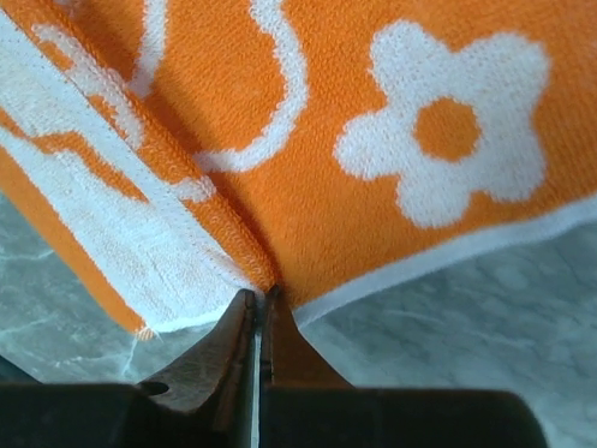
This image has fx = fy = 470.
Point (544,402) is farther from the camera than point (459,157) by 0.042 metres.
Depth-wise, of point (565,137) and point (175,177), the nearer is point (565,137).
Measured from the camera, point (276,78) is 0.118 metres away.
The distance of point (561,196) from point (544,402) is about 0.083 metres.
